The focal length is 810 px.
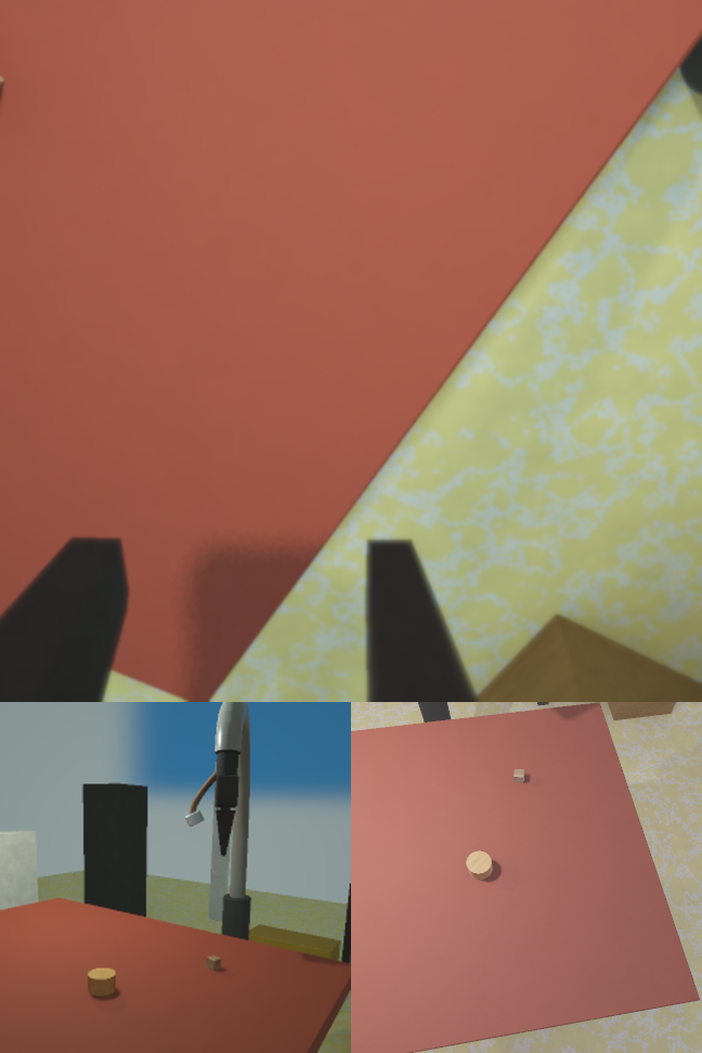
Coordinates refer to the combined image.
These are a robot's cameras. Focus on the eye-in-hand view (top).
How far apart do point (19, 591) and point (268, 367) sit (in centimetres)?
16.0

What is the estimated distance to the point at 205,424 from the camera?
12.28 inches

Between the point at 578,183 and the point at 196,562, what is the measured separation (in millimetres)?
216

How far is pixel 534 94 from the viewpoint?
0.253 metres

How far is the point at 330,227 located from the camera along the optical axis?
0.274m

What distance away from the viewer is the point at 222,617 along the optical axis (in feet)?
1.175

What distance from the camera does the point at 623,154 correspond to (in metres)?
1.035

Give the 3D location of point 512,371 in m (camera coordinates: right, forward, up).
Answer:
(0.236, 1.184, -0.031)

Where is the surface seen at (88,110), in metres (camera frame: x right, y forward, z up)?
(-0.084, 0.259, 0.077)

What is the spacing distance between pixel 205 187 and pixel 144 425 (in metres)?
0.099

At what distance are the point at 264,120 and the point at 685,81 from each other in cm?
88.6

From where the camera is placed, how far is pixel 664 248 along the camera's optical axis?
3.577 feet

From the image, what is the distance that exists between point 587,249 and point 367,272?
878mm

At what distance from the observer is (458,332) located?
291 mm

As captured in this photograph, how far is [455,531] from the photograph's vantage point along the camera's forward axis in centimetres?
132.1

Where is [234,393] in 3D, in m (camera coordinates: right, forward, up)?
(-0.044, 0.305, -0.016)

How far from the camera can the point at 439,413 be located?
1219mm
